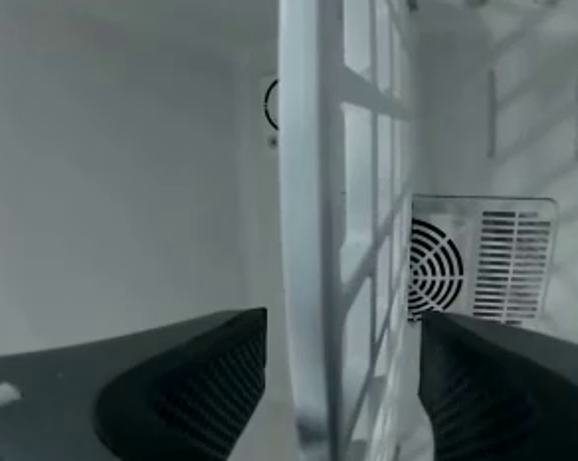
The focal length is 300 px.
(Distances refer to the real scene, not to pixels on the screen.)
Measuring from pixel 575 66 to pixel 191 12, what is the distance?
24.4cm

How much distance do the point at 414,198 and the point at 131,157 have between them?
0.177 meters

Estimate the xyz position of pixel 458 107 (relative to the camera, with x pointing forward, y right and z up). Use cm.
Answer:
(16.0, 10.7, 7.7)

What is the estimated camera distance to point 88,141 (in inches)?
5.62

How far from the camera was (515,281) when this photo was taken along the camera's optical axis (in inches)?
6.95

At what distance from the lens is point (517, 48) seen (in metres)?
0.130

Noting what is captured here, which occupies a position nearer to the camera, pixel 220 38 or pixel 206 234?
pixel 220 38

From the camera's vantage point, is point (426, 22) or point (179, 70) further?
point (179, 70)

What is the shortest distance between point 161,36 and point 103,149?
80 mm

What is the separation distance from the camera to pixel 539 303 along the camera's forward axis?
17.3 centimetres

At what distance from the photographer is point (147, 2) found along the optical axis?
0.424 feet

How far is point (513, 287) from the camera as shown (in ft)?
0.586

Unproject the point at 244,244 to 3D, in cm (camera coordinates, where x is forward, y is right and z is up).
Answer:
(26.4, -3.8, -1.2)

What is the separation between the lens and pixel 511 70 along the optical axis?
0.137 meters

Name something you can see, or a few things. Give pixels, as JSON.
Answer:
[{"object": "shelf", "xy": [345, 129]}]

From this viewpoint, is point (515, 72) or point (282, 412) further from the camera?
point (282, 412)

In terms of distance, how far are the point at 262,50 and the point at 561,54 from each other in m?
0.213

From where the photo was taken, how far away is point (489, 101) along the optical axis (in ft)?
0.492
